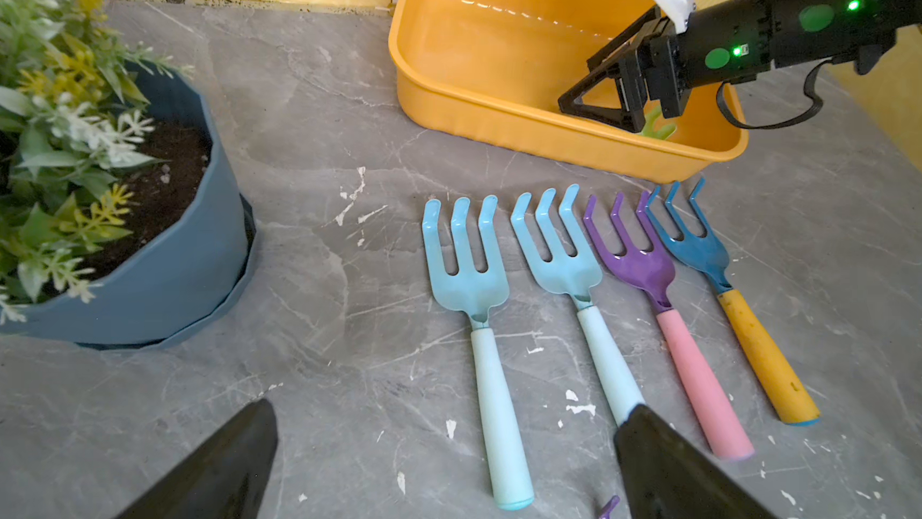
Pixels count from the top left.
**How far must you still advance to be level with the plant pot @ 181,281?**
8.9 cm.

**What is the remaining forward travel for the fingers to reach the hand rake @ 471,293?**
17.2 cm.

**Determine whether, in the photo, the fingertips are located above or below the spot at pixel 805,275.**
Below.

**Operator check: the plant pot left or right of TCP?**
Left.

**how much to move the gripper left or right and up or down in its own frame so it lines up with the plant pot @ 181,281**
13.3 cm to the left, 2.2 cm down.

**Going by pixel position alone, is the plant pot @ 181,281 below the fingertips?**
No.

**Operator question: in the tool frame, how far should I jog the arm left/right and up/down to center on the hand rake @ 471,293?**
2.5 cm to the right, 9.3 cm down.

